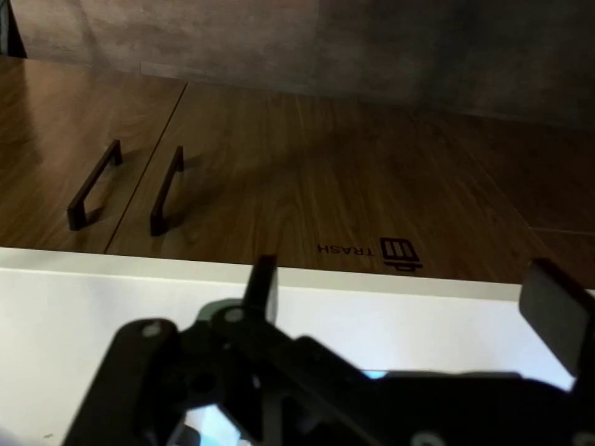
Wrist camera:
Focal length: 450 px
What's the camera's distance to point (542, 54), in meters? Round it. 1.25 m
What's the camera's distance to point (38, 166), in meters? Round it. 0.74 m
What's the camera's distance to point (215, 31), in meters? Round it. 1.19 m
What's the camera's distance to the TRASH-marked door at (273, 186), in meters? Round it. 0.77 m
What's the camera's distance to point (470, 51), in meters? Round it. 1.24 m
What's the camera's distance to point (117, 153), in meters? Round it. 0.77 m
